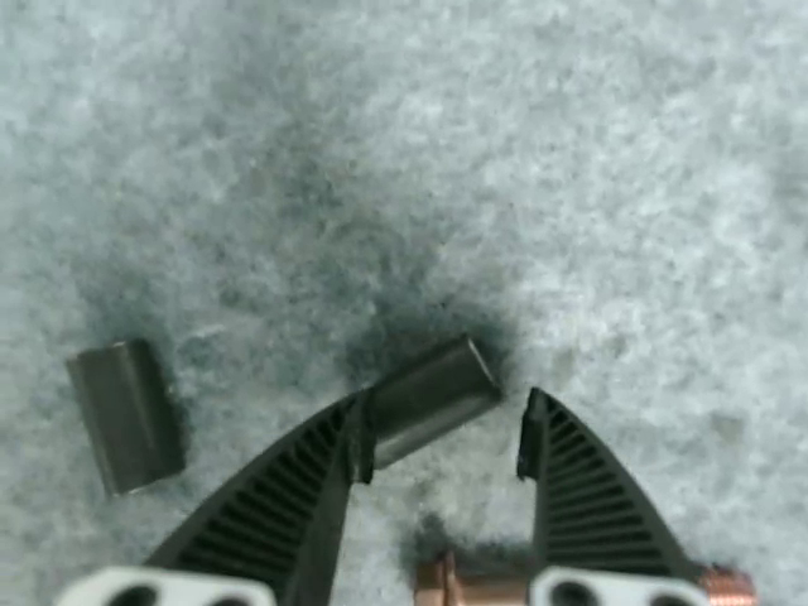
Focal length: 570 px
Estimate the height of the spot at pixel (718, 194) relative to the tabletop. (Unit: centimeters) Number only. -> 0.0
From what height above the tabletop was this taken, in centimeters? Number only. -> 13.1
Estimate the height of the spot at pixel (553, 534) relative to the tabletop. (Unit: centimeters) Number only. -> 4.4
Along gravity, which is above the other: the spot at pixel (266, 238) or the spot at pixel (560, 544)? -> spot at pixel (560, 544)
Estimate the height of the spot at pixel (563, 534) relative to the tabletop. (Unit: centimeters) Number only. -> 4.4
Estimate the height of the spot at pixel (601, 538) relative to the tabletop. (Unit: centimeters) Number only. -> 4.6
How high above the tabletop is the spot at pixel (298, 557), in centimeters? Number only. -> 5.1
